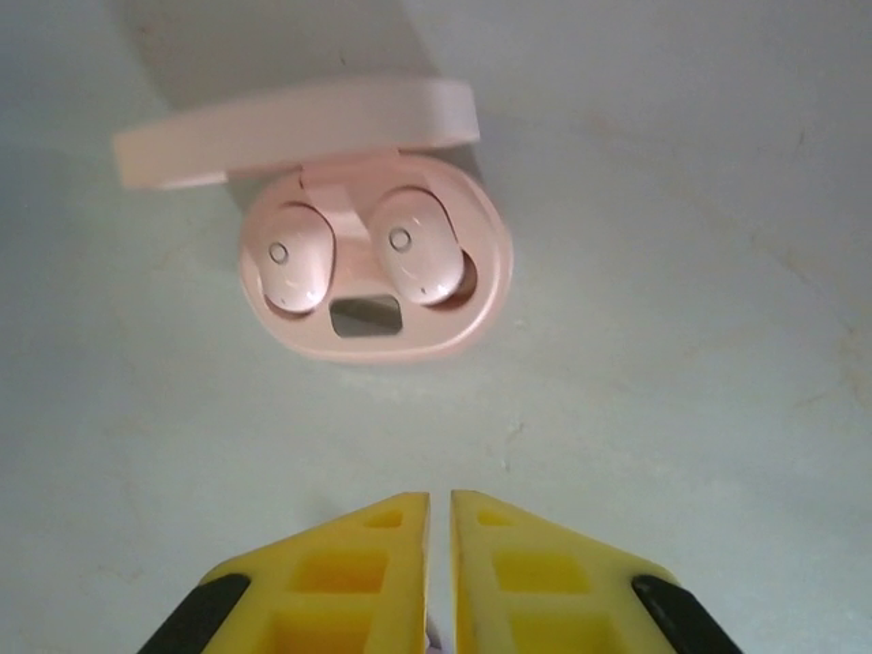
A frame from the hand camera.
### The lid — depth, in cm?
7.8 centimeters

### What is the distance between the camera and the pale pink earbud at pixel x=416, y=244, in cm?
10.0 centimeters

### What is the longest dimension of the pale pink earbud at pixel x=416, y=244, in cm?
2.2 centimeters

